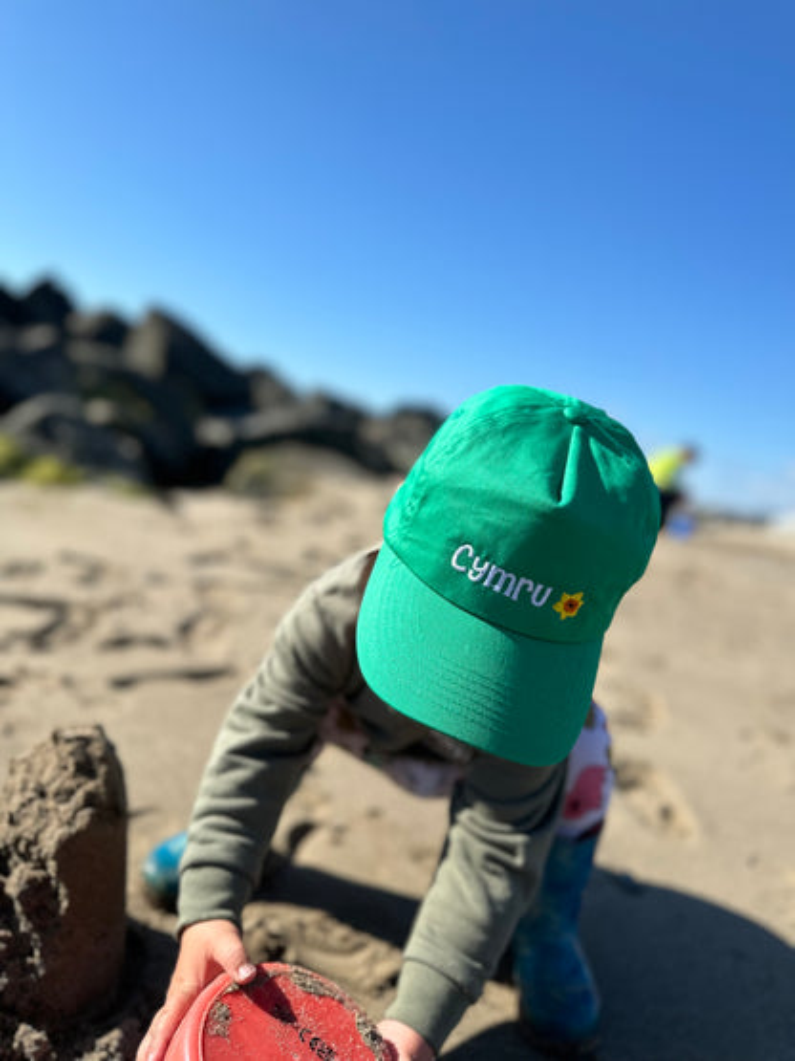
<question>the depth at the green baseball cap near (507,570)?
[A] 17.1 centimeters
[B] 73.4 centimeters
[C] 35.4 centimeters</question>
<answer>B</answer>
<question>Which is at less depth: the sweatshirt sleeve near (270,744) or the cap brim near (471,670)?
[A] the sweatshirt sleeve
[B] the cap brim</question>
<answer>B</answer>
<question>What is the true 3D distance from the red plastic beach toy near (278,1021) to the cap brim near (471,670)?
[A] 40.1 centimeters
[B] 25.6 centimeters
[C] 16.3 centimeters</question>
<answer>B</answer>
